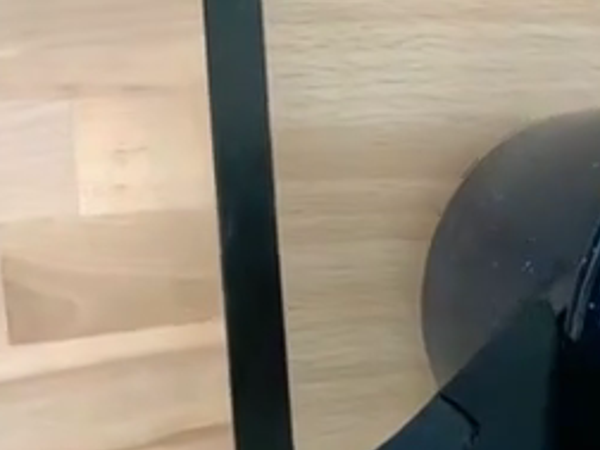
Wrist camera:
**Question:** Of the two, the point at 165,277 and the point at 525,117, which one is farther back?
**Answer:** the point at 165,277

**Question:** How far from the camera would you say the point at 51,248 is?
**Answer:** 32.8 centimeters

**Question:** Which of these is closer to the viewer: the point at 546,86 or the point at 46,346?
**Answer:** the point at 546,86

**Question:** Given the point at 253,63 and the point at 79,41, return the one farther from the camera.
**Answer:** the point at 79,41

